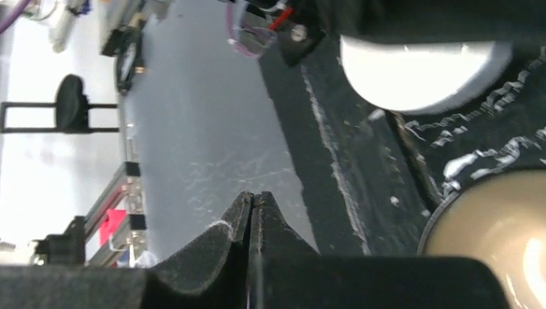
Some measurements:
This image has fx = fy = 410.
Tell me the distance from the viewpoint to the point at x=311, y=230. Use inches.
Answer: 15.7 inches
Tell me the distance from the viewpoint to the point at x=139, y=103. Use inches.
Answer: 32.0 inches
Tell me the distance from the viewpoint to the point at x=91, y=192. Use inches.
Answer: 87.9 inches
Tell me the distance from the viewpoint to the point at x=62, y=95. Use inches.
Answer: 83.3 inches
